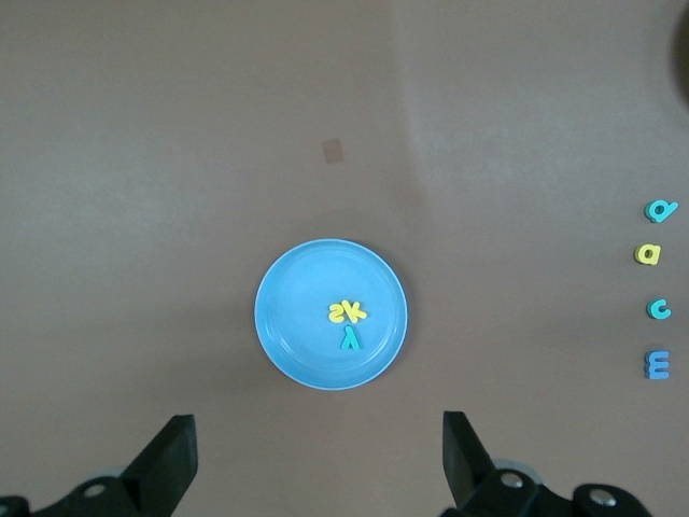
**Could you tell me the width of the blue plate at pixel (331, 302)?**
Measured across, the blue plate at pixel (331, 302) comes to 197 millimetres.

